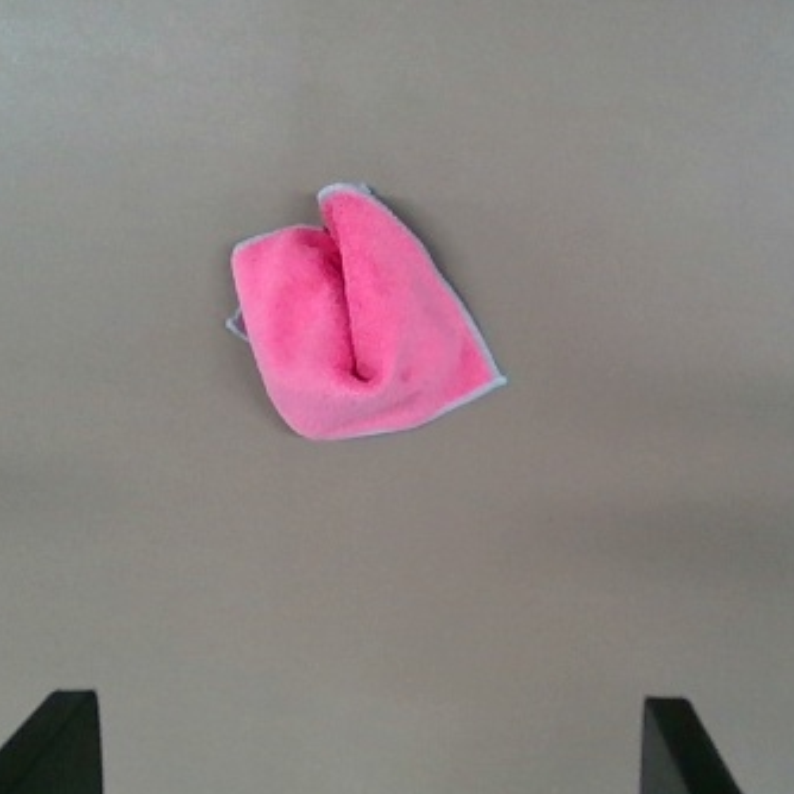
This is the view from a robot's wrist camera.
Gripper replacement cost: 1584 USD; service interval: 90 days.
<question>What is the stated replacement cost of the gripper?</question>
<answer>1584 USD</answer>
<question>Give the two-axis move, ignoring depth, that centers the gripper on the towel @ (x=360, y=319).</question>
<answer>Left 0.031 m / up 0.053 m</answer>
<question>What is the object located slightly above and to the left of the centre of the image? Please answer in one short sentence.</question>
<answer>It is a crumpled pink cloth with a pale border.</answer>
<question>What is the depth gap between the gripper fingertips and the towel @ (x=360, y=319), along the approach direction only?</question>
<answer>0.357 m</answer>
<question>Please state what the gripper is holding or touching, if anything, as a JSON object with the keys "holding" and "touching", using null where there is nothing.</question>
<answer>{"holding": null, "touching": null}</answer>
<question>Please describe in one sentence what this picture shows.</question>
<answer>The picture shows a folded pink cloth with a pale edge lying on a plain greyish-brown surface, with two dark gripper fingers visible at the bottom corners.</answer>
